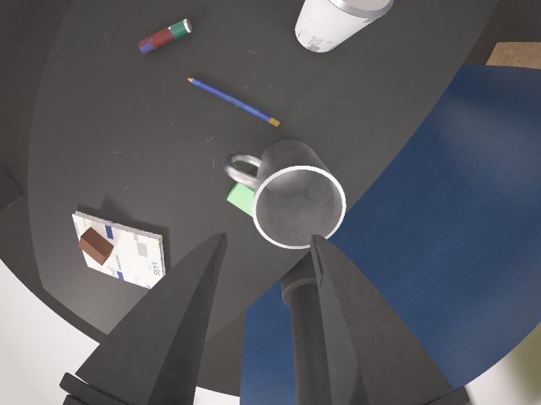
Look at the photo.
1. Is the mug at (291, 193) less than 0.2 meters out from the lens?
Nope
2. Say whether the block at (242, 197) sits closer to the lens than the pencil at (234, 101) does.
Nope
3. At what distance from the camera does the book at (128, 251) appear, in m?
0.322 meters
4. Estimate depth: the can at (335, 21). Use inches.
4.4 inches
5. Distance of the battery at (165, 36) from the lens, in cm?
18.1 centimeters
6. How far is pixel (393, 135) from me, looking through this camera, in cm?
25.3 centimeters
